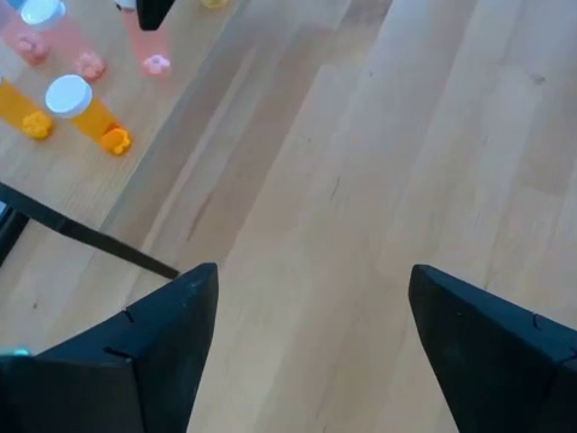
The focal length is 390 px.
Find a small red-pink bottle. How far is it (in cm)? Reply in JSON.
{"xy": [52, 25], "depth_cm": 25.9}
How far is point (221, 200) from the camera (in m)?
0.426
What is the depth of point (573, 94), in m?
0.406
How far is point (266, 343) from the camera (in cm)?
37.3
